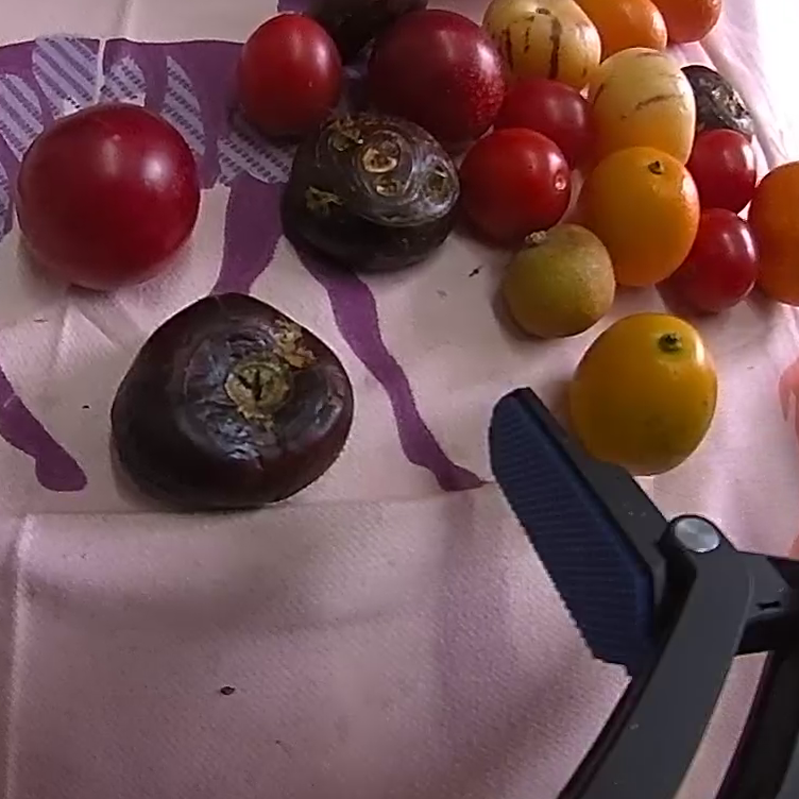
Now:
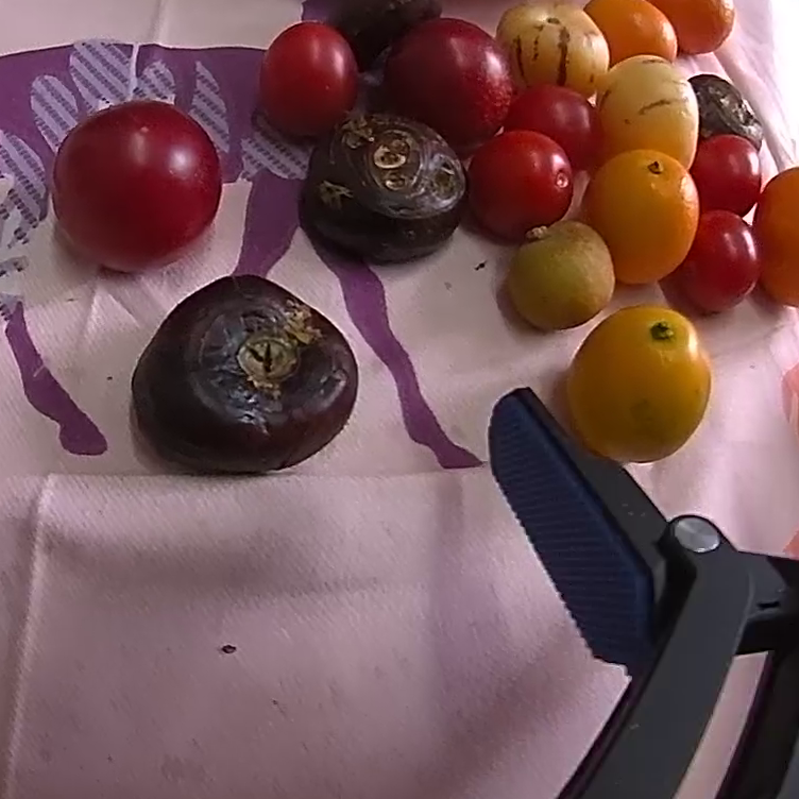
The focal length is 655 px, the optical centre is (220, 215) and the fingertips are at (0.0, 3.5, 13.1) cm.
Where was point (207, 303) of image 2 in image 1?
[190, 327]
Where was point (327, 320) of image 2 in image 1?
[318, 338]
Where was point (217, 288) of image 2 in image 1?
[200, 309]
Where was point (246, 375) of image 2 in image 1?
[235, 406]
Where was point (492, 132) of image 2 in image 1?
[483, 130]
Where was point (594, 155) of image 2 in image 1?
[590, 153]
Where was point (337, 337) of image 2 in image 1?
[329, 357]
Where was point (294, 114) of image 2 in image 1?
[274, 112]
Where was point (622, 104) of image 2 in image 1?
[617, 99]
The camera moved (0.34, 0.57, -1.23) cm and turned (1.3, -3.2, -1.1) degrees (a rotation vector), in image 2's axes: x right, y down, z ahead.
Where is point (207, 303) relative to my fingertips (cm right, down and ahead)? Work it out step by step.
Match in image 1: (190, 327)
Lens distortion: small
With the camera's turn undone = (190, 327) rotated by (-1.3, 3.2, 1.1) degrees = (224, 342)
Disparity in y = 342 − 303 = 39 px
Pixels from centre = 342 − 215 = 127 px
Depth = (focal length × move down − pixels from centre × move ahead) / disparity = (655 × 0.57 − 127 × (-1.23)) / 39 = (373.35 − (-156.21)) / 39 = 529.56 / 39 = 13.6 cm
Right of the camera = (x − centre x) × depth / focal length = (207 − 220) × 13.6 / 655 = -0.3 cm
Down from the camera = (y − centre y) × depth / focal length = (303 − 215) × 13.6 / 655 = 1.8 cm
From the fingertips = (right, down, depth) − fingertips = (-0.3, 1.8, 13.6) − (0.0, 3.5, 13.1) = (-0.3, -1.7, 0.5) cm
Between the fingers? maybe
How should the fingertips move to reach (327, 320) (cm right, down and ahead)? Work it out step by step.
Match in image 1: (318, 338)
Lens distortion: small
With the camera's turn undone = (318, 338) rotated by (-1.3, 3.2, 1.1) degrees = (354, 357)
Disparity in y = 357 − 320 = 37 px
Pixels from centre = 357 − 215 = 142 px
Depth = (focal length × move down − pixels from centre × move ahead) / disparity = (655 × 0.57 − 142 × (-1.23)) / 37 = (373.35 − (-174.66)) / 37 = 548.01 / 37 = 14.8 cm
Right of the camera = (x − centre x) × depth / focal length = (327 − 220) × 14.8 / 655 = 2.4 cm
Down from the camera = (y − centre y) × depth / focal length = (320 − 215) × 14.8 / 655 = 2.4 cm
From the fingertips = (right, down, depth) − fingertips = (2.4, 2.4, 14.8) − (0.0, 3.5, 13.1) = (2.4, -1.1, 1.7) cm
Between the fingers? no
